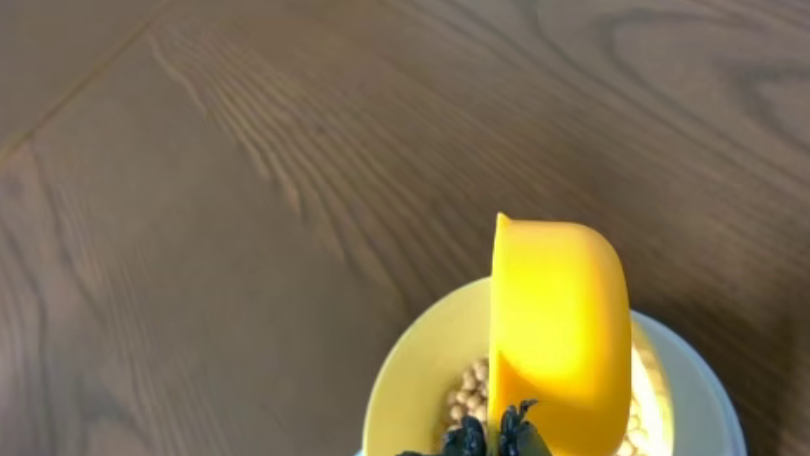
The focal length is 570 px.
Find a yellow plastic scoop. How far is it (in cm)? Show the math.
Position in the image: (561, 326)
Endpoints: (489, 344), (629, 347)
Size in pixels = sqrt((629 - 489)^2 + (347 - 344)^2) = 140 px
Physical size ≈ 3.1 cm
Distance from the camera = focal length * physical size / size in pixels = 570 * 3.1 / 140 = 12.6 cm
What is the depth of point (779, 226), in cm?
28.3
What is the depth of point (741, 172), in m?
0.306
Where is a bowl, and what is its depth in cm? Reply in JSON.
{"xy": [444, 340], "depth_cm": 24.8}
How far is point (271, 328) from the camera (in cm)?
39.0
